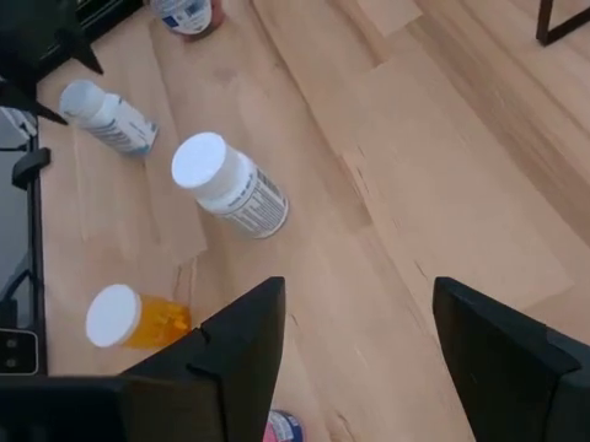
1. How far does the white bottle near [213, 171] extend at its longest? Reply in plain English.
Physically, the white bottle near [213, 171] is about 10.1 cm in length.
2. Would a ruler show the white bottle near [213, 171] as wider than 3 cm?
yes
